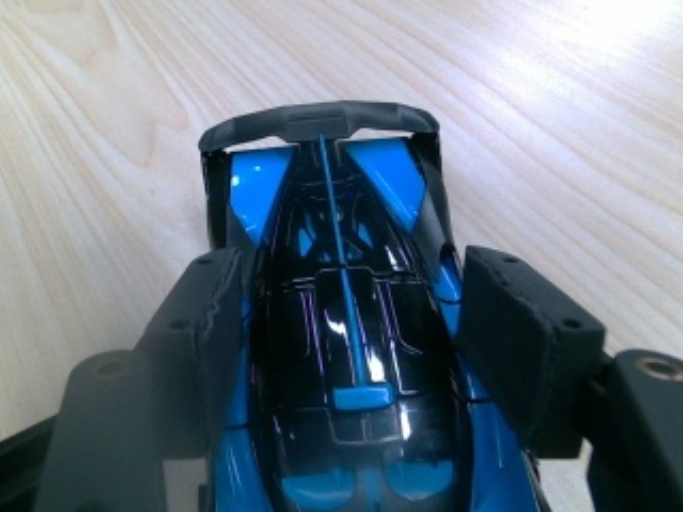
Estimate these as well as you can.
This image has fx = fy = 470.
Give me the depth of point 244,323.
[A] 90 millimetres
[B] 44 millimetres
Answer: A
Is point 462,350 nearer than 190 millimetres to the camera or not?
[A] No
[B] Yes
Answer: B
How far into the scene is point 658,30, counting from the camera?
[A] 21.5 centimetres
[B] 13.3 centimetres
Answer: A
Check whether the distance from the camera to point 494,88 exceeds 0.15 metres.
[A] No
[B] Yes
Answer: B
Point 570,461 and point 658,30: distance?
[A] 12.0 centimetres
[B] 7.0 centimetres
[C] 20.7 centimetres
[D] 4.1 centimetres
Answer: C
